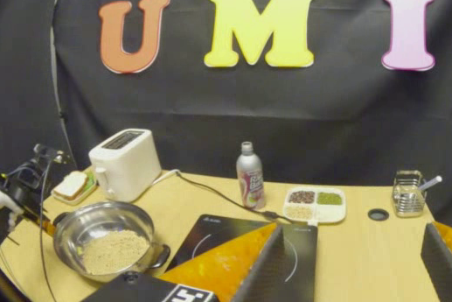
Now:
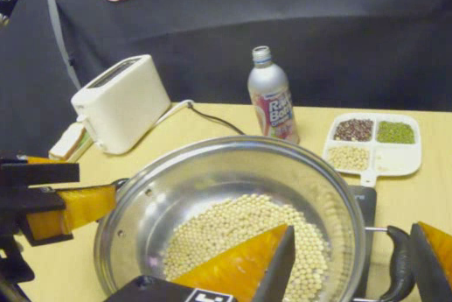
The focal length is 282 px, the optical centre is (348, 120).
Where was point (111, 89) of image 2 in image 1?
[127, 153]
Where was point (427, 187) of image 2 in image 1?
[349, 229]
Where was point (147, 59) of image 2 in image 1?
[148, 133]
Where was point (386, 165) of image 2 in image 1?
[323, 216]
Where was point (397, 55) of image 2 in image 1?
[331, 146]
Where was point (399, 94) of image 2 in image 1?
[333, 173]
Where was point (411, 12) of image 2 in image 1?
[342, 117]
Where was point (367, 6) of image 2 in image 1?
[312, 112]
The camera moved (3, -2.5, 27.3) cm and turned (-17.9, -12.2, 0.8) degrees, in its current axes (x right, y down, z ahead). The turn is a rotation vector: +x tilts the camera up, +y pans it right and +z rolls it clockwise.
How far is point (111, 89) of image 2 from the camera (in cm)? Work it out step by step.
Same point in image 1: (127, 153)
Lens distortion: too large to triangulate
Estimated depth ≈ 43.2 cm
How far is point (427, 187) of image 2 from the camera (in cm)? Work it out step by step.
Same point in image 1: (349, 229)
Lens distortion: too large to triangulate
Estimated depth ≈ 39.2 cm
